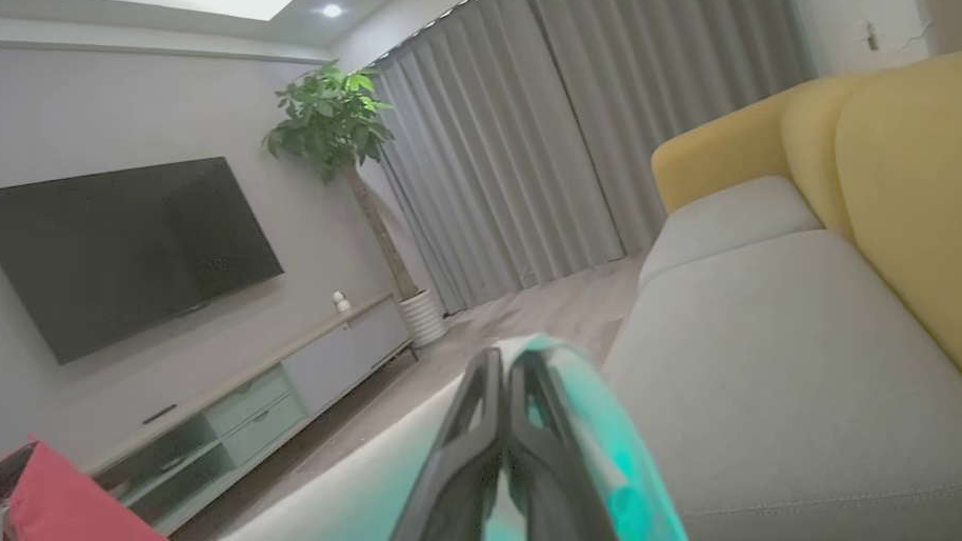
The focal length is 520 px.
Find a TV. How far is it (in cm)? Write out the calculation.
Pixel: (126, 244)
Edges: (11, 280), (238, 187)
Apparent size = √((238 − 11)² + (280 − 187)²) = 245 px
True size ≈ 121.4 cm
Distance from the camera = focal length × true size / apparent size = 520 × 121.4 / 245 = 257.7 cm
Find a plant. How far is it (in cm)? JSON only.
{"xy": [333, 134], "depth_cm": 348.6}
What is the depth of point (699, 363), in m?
0.916
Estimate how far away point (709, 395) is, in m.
0.806
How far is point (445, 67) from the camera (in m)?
3.904
